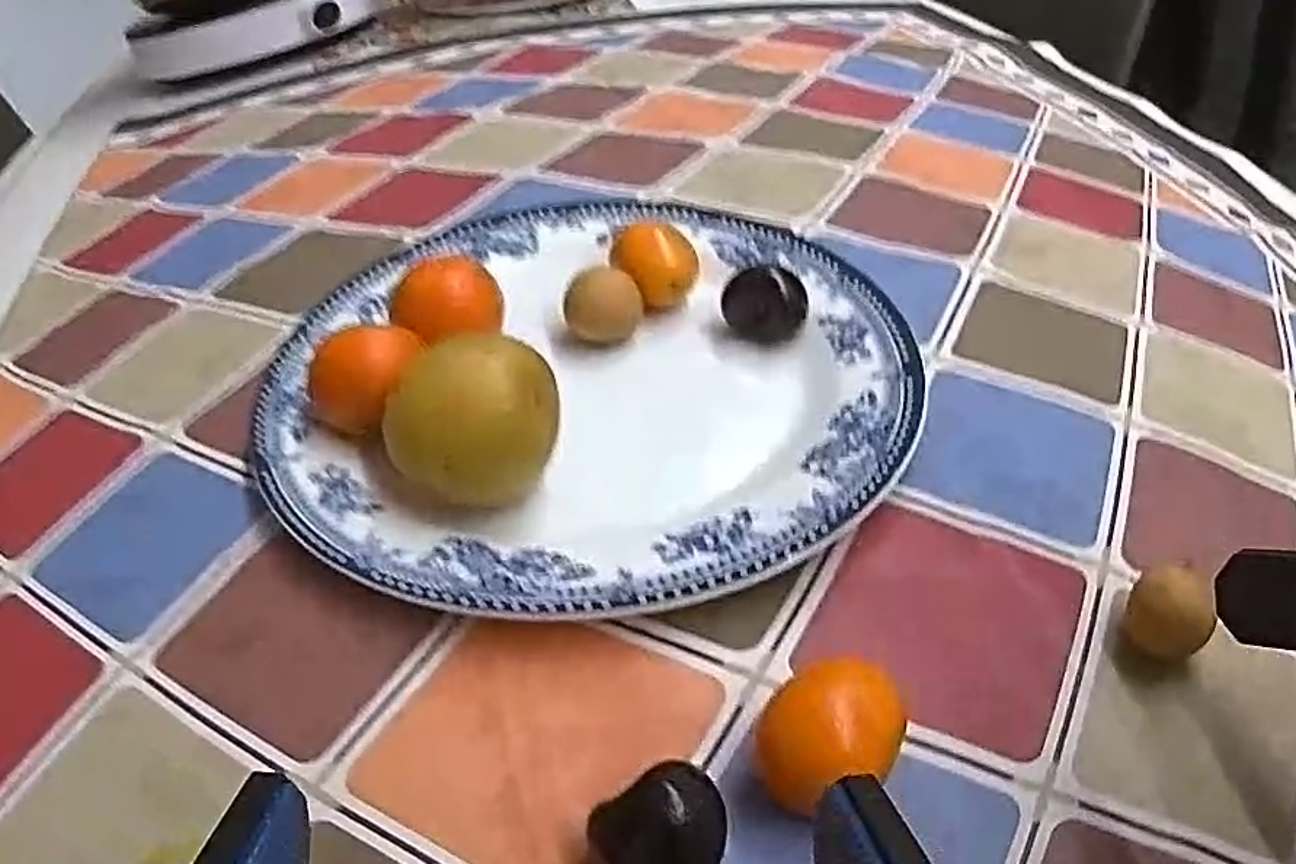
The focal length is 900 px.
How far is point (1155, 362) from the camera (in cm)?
28.3
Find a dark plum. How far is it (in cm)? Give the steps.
Location: (762, 298)
Edge pixels: (723, 290), (806, 318)
Apparent span = sqrt((806 - 723)**2 + (318 - 290)**2) = 88 px
Real span ~ 3.0 cm
Distance = focal length * real span / apparent span = 900 * 3.0 / 88 = 30.7 cm
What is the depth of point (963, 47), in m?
0.569
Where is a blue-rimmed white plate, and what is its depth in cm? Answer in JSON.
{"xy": [719, 544], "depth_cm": 22.6}
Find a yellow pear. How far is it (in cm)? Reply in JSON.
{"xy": [469, 419], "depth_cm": 22.7}
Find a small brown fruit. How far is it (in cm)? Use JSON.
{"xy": [1167, 610], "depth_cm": 18.5}
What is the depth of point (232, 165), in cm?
49.9
